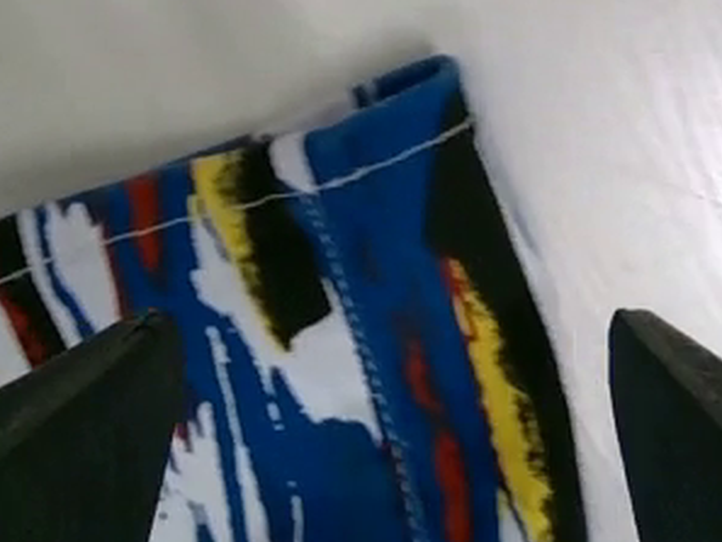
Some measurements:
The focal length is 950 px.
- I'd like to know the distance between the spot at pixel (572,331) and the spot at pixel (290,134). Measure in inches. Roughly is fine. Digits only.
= 4
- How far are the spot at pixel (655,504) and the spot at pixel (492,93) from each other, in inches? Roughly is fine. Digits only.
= 5
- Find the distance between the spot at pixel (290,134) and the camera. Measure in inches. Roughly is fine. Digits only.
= 9
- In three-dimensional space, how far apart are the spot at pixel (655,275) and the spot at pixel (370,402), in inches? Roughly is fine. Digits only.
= 3
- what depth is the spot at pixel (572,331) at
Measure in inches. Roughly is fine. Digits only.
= 10
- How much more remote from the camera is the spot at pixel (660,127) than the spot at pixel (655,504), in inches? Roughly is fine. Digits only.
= 4
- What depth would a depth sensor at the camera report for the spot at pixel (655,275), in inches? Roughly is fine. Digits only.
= 10
